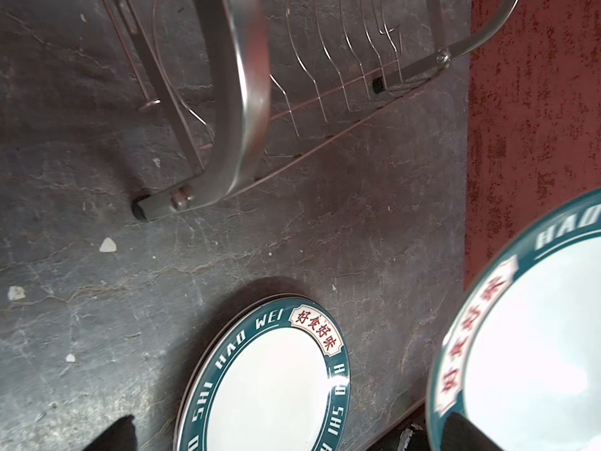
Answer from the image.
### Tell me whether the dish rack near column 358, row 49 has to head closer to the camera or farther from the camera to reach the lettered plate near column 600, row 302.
closer

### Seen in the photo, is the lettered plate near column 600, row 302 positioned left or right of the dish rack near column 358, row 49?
right

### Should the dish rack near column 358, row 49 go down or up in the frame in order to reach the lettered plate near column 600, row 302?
down

